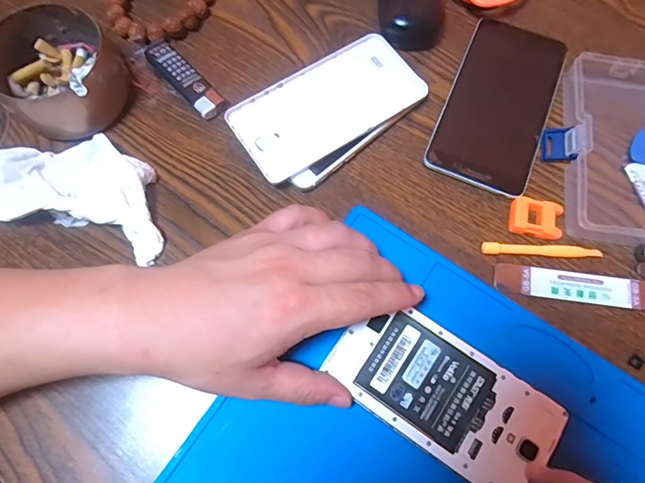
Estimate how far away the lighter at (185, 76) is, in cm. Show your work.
Opposite edges: (150, 45), (219, 113)
Physical size across the line of sight ≈ 7.7 cm
Size in the image = sqrt((219 - 150)^2 + (113 - 45)^2) = 97 px
Focal length ≈ 440 px
Depth = focal length * physical size / size in the image = 440 * 7.7 / 97 = 34.9 cm
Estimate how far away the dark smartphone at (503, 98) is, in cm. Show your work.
Opposite edges: (523, 29), (471, 184)
Physical size across the line of sight ≈ 12.9 cm
Size in the image = sqrt((523 - 471)^2 + (184 - 29)^2) = 163 px
Depth = focal length * physical size / size in the image = 440 * 12.9 / 163 = 34.8 cm
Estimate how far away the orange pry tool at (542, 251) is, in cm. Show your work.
Opposite edges: (481, 248), (602, 253)
Physical size across the line of sight ≈ 8.5 cm
Size in the image = sqrt((602 - 481)^2 + (253 - 248)^2) = 121 px
Depth = focal length * physical size / size in the image = 440 * 8.5 / 121 = 30.9 cm
